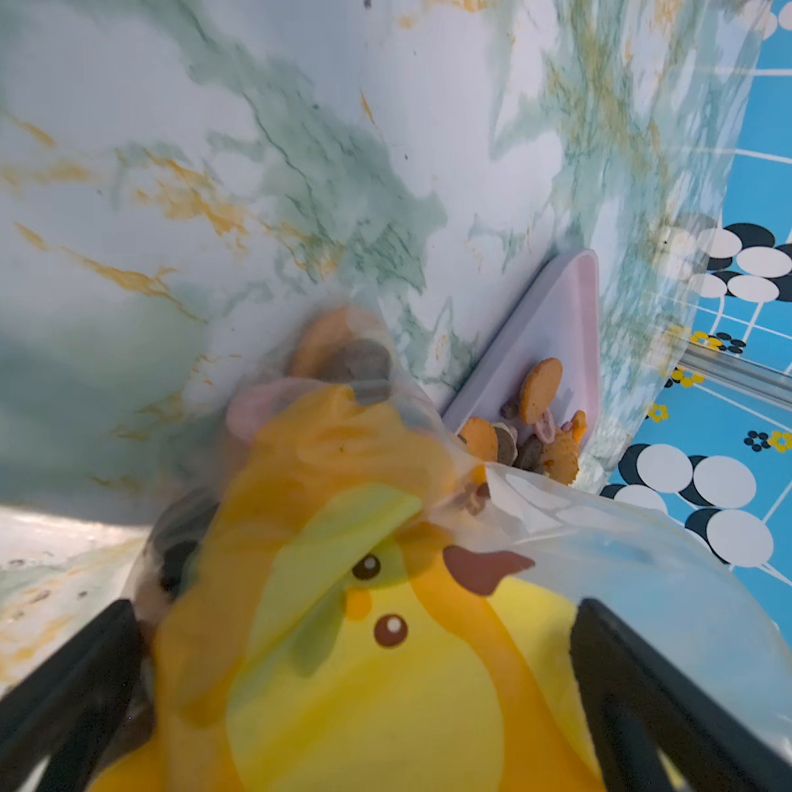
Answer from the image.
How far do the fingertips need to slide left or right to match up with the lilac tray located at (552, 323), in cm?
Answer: My estimate is 13.2 cm to the right.
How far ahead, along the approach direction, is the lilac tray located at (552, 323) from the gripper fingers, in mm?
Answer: 206 mm ahead.
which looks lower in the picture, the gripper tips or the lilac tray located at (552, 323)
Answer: In the picture, the gripper tips appear lower than the lilac tray located at (552, 323).
